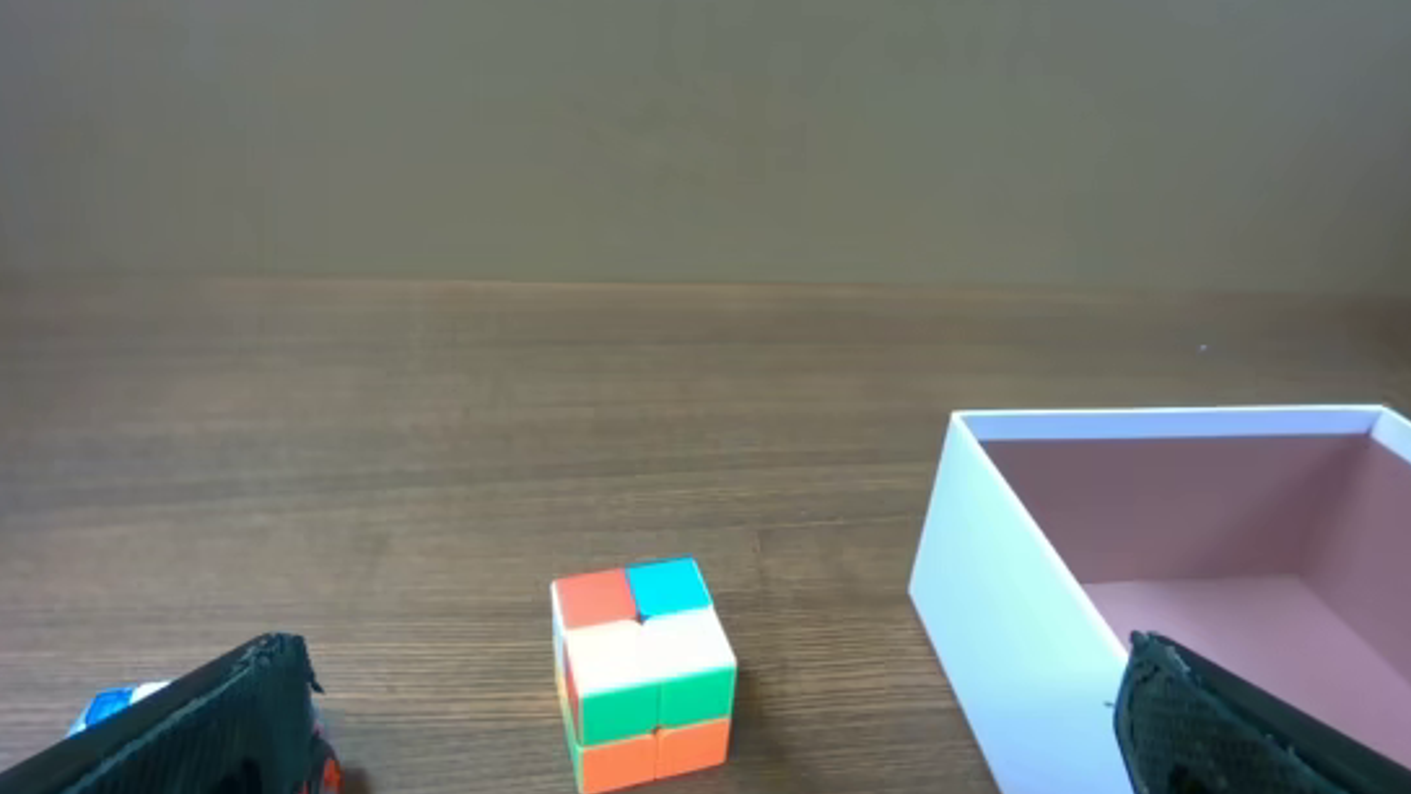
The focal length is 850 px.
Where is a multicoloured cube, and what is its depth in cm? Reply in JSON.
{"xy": [641, 647], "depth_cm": 25.8}
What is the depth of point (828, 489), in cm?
42.0
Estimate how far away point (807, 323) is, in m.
0.58
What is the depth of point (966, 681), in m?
0.30
